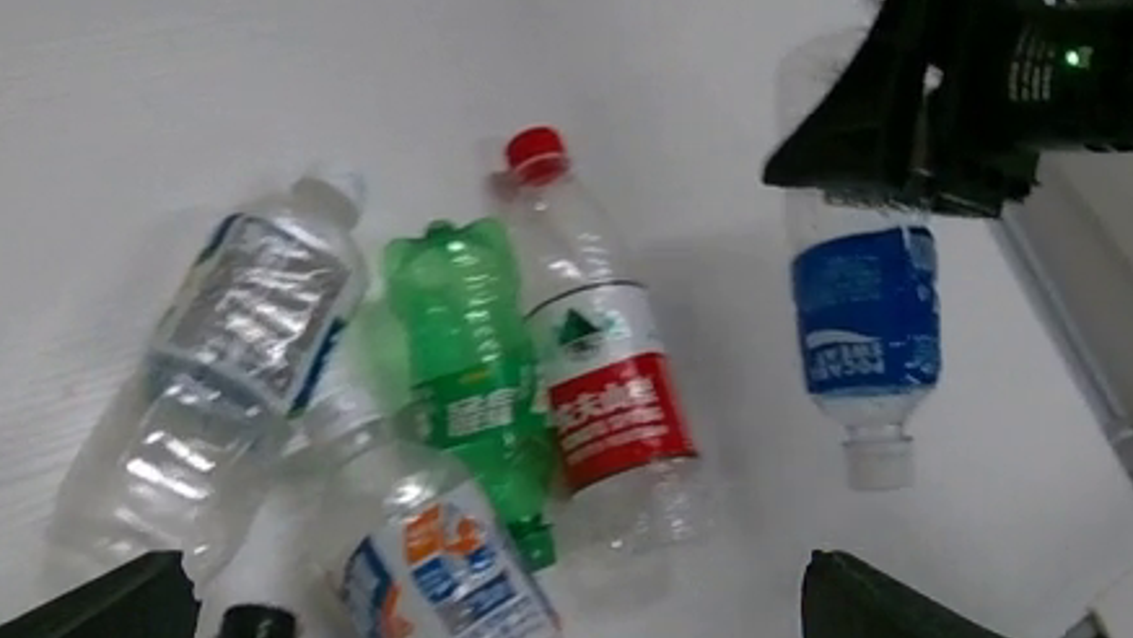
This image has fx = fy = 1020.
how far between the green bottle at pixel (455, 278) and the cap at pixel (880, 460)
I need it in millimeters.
211 millimeters

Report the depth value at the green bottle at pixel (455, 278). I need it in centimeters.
44.4 centimeters

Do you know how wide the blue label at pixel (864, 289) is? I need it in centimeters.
6.1 centimeters

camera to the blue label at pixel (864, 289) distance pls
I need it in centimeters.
44.8 centimeters

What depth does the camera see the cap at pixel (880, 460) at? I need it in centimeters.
46.7 centimeters

